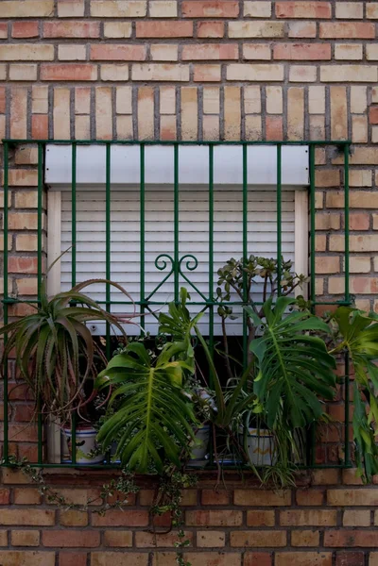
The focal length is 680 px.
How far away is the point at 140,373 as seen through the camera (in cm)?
254

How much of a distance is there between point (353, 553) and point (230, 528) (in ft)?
1.74

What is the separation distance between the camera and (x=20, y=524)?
2873 mm

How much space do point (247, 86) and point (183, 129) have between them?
33 cm

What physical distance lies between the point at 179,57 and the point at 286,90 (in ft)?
1.58

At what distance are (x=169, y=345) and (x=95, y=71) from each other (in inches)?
48.6

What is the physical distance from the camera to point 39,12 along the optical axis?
2.92m

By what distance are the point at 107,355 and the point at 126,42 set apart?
1328 mm

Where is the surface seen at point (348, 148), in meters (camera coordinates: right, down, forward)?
(0.67, -0.57, 2.90)

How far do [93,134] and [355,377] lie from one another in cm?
147

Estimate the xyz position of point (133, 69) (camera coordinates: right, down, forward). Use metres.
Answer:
(-0.24, -0.91, 2.92)

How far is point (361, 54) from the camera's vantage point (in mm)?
2928

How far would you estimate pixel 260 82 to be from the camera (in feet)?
9.59

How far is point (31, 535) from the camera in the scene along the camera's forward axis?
2.87 meters

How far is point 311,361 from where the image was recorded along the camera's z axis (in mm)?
2490

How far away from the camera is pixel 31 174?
9.53ft

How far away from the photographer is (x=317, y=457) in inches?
112

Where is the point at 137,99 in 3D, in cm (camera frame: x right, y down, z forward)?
(-22, -78, 291)
